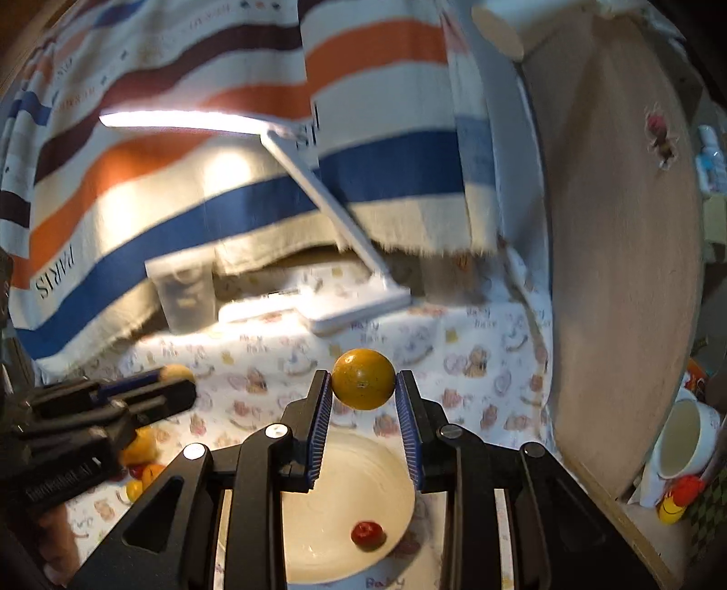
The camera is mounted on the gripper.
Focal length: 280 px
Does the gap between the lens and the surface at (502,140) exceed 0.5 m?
No.
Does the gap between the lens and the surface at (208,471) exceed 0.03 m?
Yes.
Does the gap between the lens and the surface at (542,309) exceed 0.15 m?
Yes.
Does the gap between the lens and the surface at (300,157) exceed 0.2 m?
Yes.
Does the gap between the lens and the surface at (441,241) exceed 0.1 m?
Yes.
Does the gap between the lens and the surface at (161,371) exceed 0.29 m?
No.
